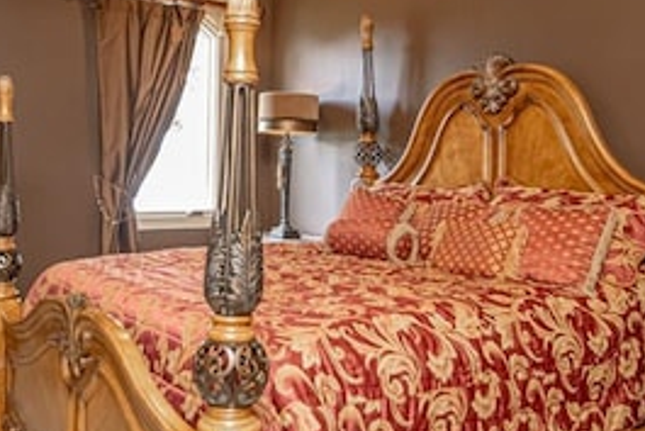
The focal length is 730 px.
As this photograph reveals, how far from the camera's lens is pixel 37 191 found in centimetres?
429

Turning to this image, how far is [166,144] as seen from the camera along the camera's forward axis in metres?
4.92

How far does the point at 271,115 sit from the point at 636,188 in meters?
2.13

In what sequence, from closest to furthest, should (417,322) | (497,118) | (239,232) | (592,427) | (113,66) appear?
1. (239,232)
2. (417,322)
3. (592,427)
4. (497,118)
5. (113,66)

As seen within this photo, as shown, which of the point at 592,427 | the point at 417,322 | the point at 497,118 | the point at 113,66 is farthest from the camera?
the point at 113,66

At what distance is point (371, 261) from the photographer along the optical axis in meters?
3.50

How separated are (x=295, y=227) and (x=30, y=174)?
1859 millimetres

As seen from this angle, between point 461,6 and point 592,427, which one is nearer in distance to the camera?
point 592,427

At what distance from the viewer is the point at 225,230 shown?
1605 millimetres

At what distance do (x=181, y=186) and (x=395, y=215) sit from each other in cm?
192

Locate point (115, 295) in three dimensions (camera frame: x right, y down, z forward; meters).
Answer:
(-0.71, 0.27, 2.44)

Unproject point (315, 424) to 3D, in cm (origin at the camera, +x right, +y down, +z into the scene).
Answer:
(-3, 49, 178)

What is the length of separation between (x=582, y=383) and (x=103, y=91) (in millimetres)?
3203

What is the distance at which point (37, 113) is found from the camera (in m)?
4.27

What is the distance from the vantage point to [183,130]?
5028 mm

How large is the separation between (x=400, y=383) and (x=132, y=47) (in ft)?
10.8

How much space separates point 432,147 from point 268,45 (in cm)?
192

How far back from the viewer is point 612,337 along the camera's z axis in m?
2.66

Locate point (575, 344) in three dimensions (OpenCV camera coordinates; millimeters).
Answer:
(805, 410, 2518)

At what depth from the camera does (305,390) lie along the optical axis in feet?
5.90

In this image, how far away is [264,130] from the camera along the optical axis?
4682mm
